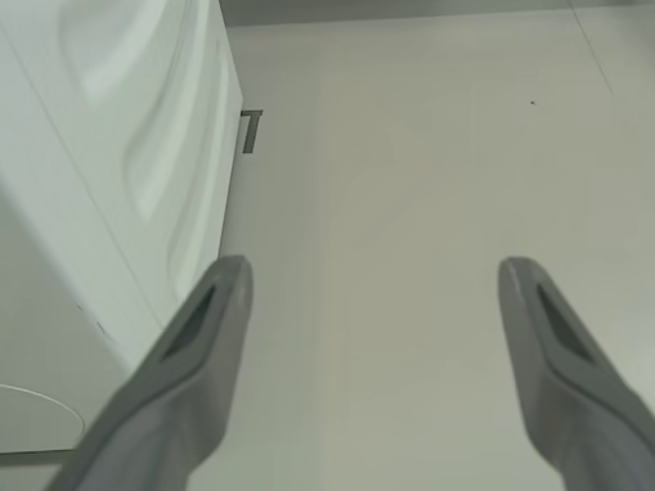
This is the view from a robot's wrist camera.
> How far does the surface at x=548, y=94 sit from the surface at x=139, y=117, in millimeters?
The distance from the surface at x=139, y=117 to the surface at x=548, y=94 is 555 mm.
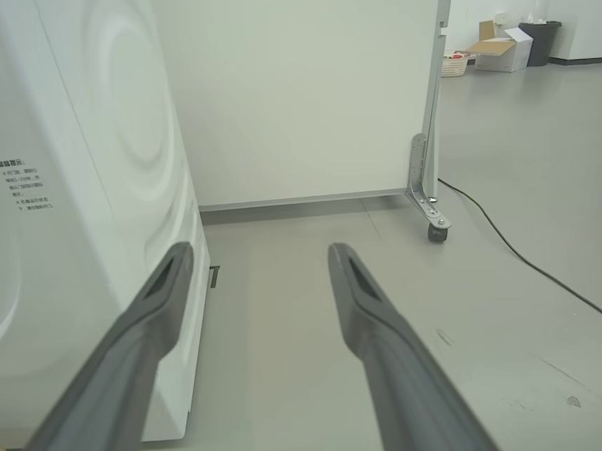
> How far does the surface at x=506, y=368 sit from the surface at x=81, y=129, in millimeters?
The distance from the surface at x=81, y=129 to the surface at x=506, y=368 is 736 mm.
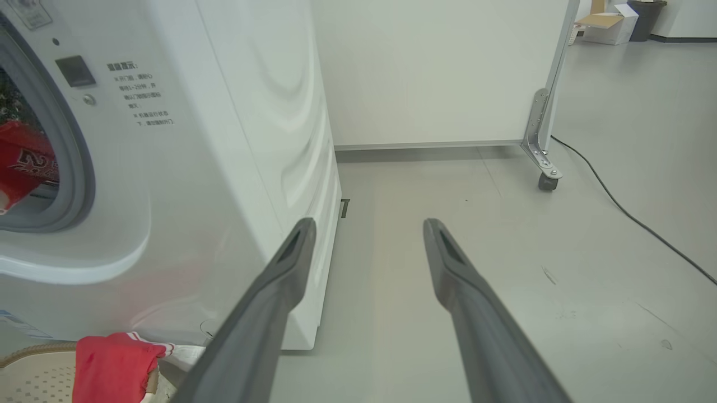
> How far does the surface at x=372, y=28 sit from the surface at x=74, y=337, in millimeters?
The distance from the surface at x=74, y=337 to the surface at x=372, y=28 is 967 mm.
